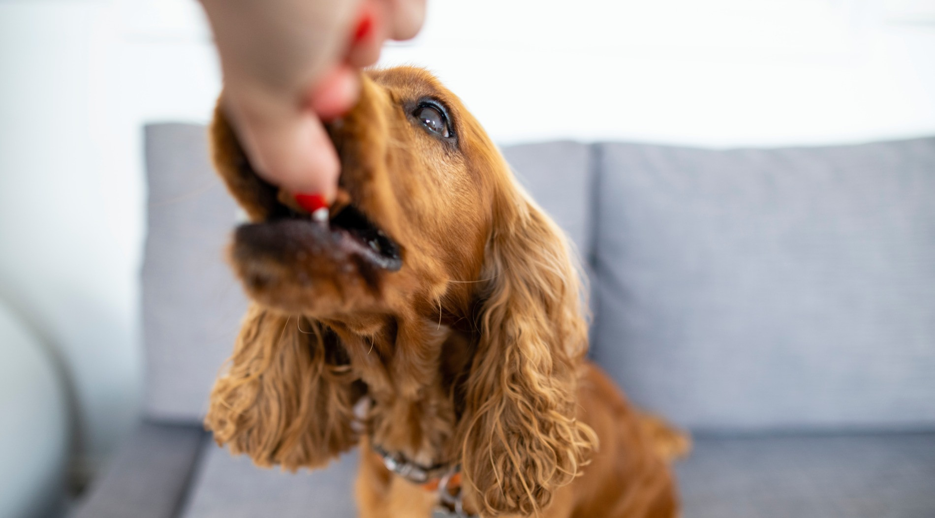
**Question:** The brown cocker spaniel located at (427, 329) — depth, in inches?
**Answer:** 11.7 inches

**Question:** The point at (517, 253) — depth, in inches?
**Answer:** 12.5 inches

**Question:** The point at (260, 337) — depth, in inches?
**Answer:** 13.3 inches

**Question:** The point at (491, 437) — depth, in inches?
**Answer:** 12.0 inches

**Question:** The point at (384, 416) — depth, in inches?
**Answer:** 13.2 inches

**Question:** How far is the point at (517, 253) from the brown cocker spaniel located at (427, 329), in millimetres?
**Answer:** 69 millimetres

